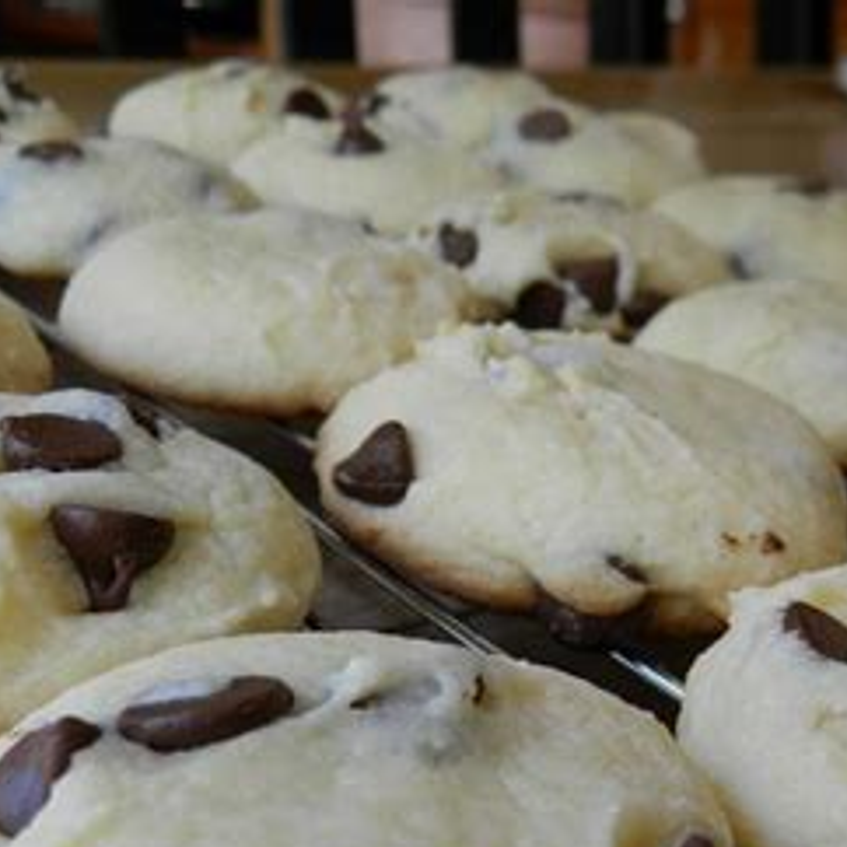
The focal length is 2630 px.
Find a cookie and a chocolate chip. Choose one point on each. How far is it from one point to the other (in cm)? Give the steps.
Cookie: pixel (582, 481), depth ≈ 26.2 cm
Chocolate chip: pixel (208, 715), depth ≈ 19.7 cm
Difference in the image plane ≈ 3.7 cm
Depth difference = 26.2 - 19.7 = 6.5 cm
Distance = sqrt(difference in the image plane^2 + depth difference^2) = sqrt(3.7^2 + 6.5^2) = 7.5 cm
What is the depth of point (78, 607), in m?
0.234
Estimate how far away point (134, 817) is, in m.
0.191
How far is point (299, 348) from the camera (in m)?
0.300
